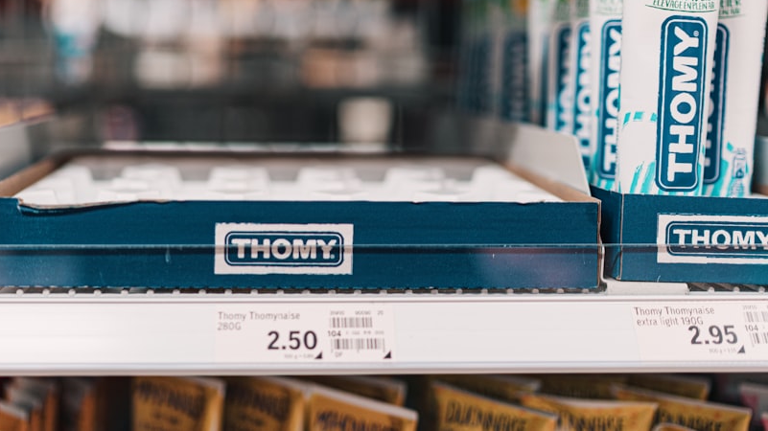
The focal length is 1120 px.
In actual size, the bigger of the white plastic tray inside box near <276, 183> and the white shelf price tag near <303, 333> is the white plastic tray inside box.
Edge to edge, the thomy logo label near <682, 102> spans 22 millimetres.
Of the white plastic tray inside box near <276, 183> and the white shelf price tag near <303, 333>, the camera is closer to the white shelf price tag.
